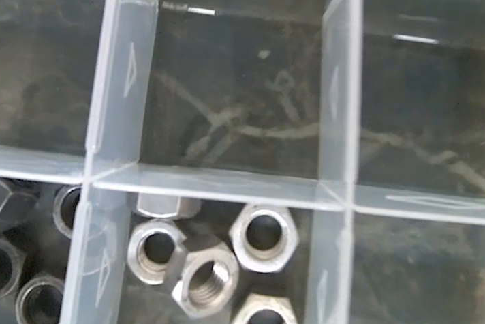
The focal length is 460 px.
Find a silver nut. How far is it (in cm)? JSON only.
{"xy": [262, 235], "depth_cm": 17.9}
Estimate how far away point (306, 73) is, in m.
0.19
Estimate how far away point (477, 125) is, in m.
0.19
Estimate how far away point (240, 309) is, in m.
0.17
